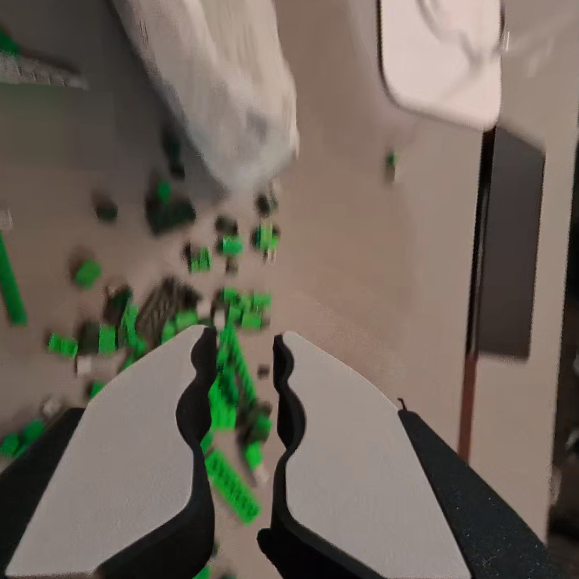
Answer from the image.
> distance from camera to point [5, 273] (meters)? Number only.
0.236
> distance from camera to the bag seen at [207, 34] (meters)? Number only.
0.181
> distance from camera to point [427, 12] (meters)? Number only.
0.465
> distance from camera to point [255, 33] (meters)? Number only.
0.180
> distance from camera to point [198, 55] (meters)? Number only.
0.189
